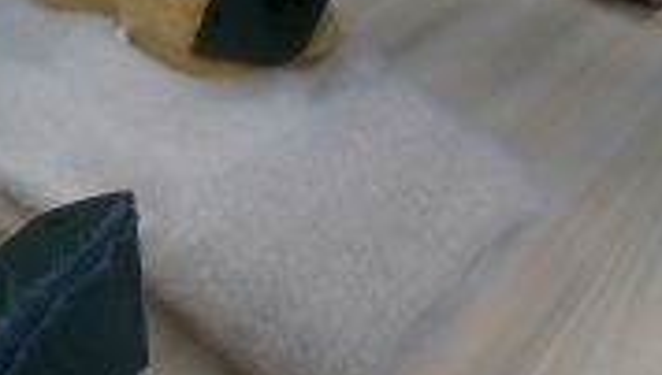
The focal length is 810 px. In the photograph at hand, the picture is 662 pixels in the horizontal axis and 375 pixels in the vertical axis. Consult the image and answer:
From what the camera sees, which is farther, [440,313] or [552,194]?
[552,194]

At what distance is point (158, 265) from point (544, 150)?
4.74 inches

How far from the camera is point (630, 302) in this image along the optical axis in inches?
7.68

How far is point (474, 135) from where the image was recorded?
0.640 ft

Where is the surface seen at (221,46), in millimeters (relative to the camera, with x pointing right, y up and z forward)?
(-24, 31, 178)

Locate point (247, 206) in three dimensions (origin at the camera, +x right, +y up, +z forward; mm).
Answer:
(-17, -4, 166)

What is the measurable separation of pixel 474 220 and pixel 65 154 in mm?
89

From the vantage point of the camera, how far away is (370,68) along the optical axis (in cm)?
20.2

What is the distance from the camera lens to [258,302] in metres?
0.15

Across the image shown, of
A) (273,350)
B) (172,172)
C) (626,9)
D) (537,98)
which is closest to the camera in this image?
(273,350)

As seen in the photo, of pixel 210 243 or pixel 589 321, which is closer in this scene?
pixel 210 243

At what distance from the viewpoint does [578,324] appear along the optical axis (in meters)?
0.19

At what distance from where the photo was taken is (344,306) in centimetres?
15.4

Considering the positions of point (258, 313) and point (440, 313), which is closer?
point (258, 313)

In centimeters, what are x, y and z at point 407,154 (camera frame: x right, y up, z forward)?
(1.8, 0.8, 18.6)

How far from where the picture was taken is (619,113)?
24.4 cm

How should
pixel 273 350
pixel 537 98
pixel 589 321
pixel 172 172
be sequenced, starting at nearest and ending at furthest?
pixel 273 350 → pixel 172 172 → pixel 589 321 → pixel 537 98

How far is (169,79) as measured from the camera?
0.610ft

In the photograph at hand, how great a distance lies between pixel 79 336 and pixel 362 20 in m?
0.20

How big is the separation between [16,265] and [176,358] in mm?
103

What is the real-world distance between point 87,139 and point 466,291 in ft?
0.30

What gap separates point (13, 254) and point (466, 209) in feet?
0.38

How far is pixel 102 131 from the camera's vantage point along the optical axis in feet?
0.58
